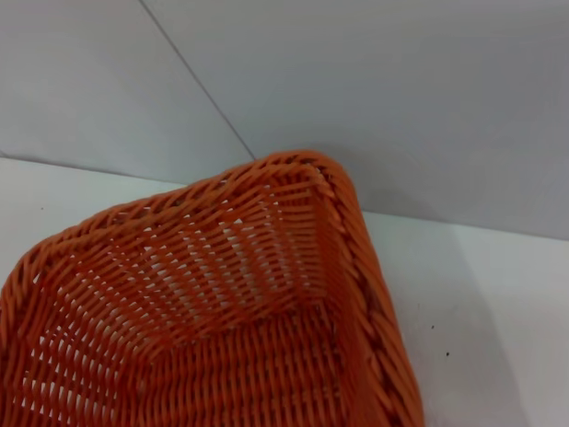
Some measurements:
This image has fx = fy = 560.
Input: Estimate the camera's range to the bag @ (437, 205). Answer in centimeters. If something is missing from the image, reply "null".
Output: null
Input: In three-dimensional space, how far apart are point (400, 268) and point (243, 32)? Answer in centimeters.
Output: Straight-line distance, point (400, 268) to point (243, 32): 15.1cm.
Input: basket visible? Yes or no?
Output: Yes.
